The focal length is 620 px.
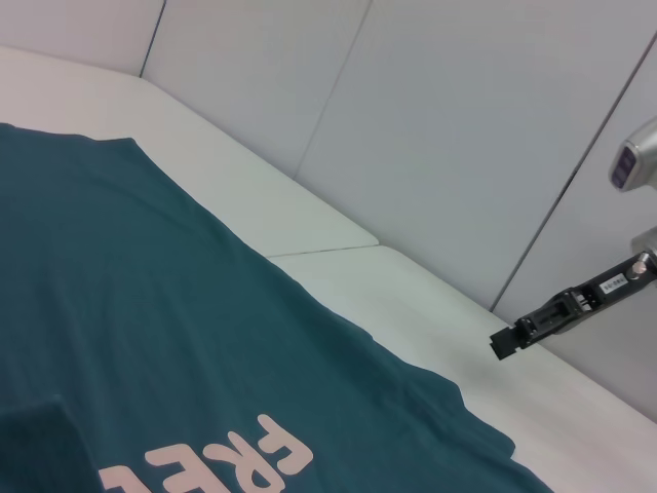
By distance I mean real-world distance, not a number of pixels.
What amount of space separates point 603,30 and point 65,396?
72.2cm

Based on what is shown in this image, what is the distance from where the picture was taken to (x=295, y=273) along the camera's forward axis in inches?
26.65

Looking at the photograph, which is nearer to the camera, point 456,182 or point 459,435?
point 459,435

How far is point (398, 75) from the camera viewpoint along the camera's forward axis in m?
0.917

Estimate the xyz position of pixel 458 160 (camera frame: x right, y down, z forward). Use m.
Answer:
(0.191, -0.125, 0.877)

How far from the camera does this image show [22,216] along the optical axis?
52.7 centimetres

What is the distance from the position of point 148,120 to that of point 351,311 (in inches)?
19.37

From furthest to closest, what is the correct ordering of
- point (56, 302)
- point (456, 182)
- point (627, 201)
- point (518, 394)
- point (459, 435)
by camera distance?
point (456, 182)
point (627, 201)
point (518, 394)
point (459, 435)
point (56, 302)

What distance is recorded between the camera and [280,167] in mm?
1045

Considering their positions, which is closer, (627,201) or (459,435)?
(459,435)

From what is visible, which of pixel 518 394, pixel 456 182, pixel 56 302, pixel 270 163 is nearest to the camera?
pixel 56 302

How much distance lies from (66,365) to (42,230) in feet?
0.572

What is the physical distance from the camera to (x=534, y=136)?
819 millimetres

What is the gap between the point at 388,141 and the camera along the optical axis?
3.063 feet

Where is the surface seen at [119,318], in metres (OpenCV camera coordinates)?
(-0.147, 0.050, 0.458)

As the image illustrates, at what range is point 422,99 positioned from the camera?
90.0cm

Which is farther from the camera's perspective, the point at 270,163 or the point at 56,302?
the point at 270,163

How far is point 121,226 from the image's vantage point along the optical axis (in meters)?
0.591

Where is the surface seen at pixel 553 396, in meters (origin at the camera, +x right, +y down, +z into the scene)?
(0.254, 0.161, 0.691)

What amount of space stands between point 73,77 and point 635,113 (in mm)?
798

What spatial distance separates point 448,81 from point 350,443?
590 millimetres

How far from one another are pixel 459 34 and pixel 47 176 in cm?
56.4

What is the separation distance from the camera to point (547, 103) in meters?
0.807
